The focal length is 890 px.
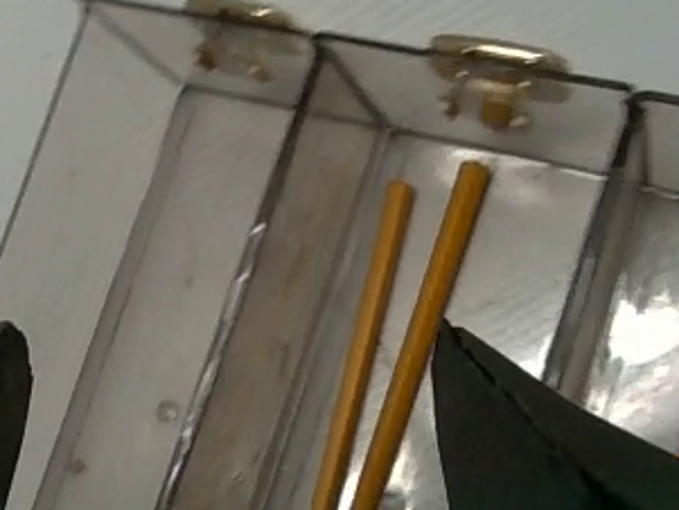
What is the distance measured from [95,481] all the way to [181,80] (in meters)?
0.14

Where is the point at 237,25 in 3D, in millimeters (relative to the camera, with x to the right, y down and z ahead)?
(-28, -61, 235)

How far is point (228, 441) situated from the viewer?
0.781ft

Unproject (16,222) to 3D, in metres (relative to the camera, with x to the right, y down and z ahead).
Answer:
(-0.094, -0.010, 0.251)

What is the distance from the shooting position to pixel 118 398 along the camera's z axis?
29.4 centimetres

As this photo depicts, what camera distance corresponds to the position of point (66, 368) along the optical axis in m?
0.30

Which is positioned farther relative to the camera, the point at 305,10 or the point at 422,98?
the point at 305,10

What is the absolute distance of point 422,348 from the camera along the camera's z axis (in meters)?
0.27

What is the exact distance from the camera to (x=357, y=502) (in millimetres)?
260

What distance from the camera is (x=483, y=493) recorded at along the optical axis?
4.62 inches

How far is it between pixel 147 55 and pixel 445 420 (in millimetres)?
191

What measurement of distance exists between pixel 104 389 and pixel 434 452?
0.11 metres

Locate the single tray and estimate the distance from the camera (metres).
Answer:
(136, 373), 0.293 metres

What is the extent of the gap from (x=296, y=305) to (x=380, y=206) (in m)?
0.04

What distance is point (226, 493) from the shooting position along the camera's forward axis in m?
0.25

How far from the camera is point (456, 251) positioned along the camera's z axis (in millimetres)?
266

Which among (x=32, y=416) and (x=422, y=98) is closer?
(x=422, y=98)

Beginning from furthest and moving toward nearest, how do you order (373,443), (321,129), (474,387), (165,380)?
(165,380) → (373,443) → (321,129) → (474,387)
